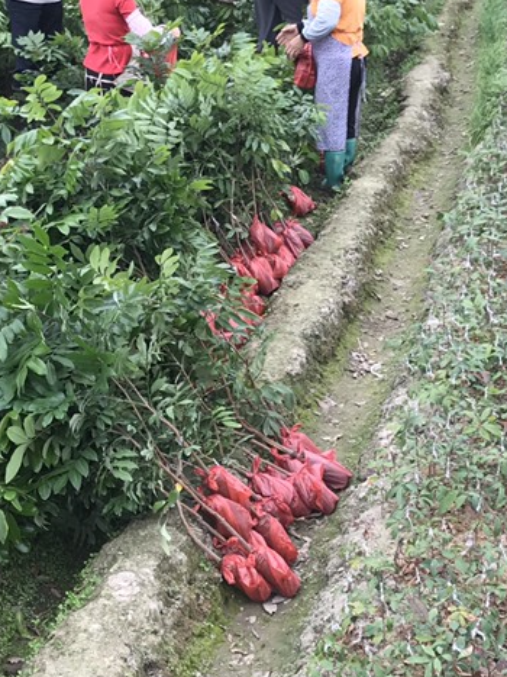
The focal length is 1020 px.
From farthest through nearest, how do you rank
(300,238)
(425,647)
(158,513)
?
1. (300,238)
2. (158,513)
3. (425,647)

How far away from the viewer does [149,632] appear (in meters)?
3.66

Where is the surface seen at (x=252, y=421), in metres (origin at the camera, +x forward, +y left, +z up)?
(4.62, 0.01, -0.37)

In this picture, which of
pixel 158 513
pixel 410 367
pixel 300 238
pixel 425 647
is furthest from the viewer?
pixel 300 238

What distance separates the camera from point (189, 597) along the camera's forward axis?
12.9ft

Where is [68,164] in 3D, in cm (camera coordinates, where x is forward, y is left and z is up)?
(449, 83, 78)

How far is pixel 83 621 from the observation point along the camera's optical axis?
3.63m

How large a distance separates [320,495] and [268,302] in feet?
5.49

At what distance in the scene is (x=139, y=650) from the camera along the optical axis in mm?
3577

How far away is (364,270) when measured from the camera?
6398 millimetres

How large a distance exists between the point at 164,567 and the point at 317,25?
393 centimetres

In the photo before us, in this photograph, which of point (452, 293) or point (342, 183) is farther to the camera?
point (342, 183)

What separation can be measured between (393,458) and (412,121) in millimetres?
4829

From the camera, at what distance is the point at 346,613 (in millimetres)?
3653

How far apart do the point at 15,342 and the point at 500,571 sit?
6.38ft

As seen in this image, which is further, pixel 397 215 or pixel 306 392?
pixel 397 215

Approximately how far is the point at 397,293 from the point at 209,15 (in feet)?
10.4

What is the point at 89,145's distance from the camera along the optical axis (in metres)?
4.50

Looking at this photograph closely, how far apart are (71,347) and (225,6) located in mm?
5146

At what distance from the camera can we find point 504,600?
3.65 metres

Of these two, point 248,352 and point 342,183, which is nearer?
point 248,352

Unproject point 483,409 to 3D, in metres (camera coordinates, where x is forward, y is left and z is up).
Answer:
(4.54, -1.01, -0.31)

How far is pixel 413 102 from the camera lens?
9042 millimetres
